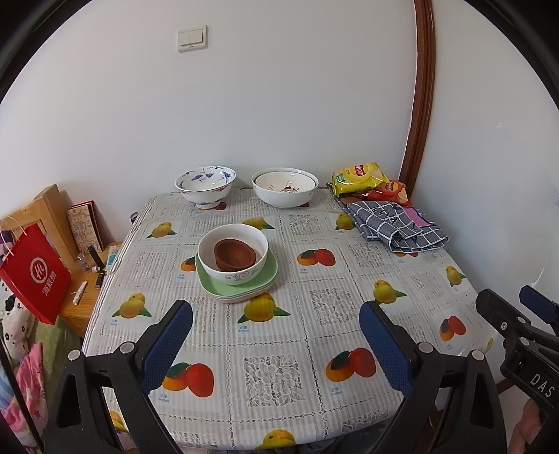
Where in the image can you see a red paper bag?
(33, 276)

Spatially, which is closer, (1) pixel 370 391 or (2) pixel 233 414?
(2) pixel 233 414

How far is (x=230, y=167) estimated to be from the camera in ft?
2.211

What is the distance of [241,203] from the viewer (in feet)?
2.051

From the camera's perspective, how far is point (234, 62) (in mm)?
456

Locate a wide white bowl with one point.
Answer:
(284,190)

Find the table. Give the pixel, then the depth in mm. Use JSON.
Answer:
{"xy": [272, 377], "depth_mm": 262}

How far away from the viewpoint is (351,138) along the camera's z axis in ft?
2.183

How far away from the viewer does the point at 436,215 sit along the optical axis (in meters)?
0.638

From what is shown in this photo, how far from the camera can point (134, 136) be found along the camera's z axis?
534 mm

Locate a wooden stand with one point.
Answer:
(45,212)

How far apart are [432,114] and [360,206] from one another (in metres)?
0.531

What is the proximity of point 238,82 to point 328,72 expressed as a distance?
0.285 metres

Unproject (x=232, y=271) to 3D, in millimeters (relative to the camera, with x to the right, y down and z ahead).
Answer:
(-71, 47, 341)

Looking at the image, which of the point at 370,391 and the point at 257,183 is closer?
the point at 370,391

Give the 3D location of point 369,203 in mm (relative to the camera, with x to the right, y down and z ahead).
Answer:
(272, -115, 574)

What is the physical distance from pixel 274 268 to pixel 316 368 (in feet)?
0.609

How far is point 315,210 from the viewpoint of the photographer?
2.014 feet

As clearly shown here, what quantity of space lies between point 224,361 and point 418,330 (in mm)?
342

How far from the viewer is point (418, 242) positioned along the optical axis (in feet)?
1.590

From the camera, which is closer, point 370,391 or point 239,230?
point 370,391

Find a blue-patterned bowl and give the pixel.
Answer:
[205,186]

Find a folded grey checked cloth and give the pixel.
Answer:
(394, 223)
